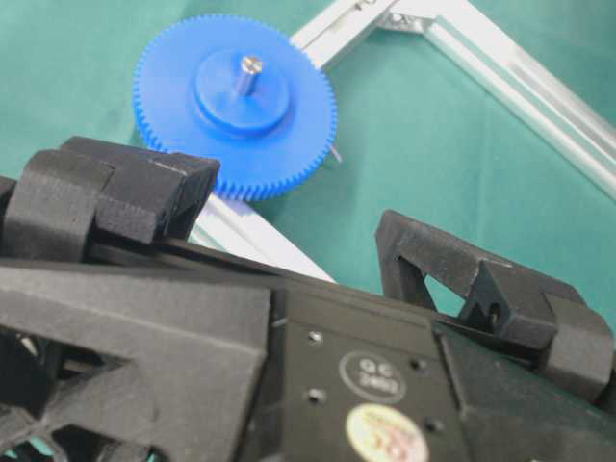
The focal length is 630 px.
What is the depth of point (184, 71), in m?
0.348
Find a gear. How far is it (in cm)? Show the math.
Position in the image: (235, 106)
Edges: (148, 44), (321, 164)
Apparent size = sqrt((321 - 148)^2 + (164 - 44)^2) = 211 px
Actual size ≈ 11.8 cm
Distance = focal length * actual size / apparent size = 630 * 11.8 / 211 = 35.2 cm
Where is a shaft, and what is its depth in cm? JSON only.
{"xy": [247, 73], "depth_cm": 32.9}
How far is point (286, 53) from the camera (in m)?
0.374
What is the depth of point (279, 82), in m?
0.356
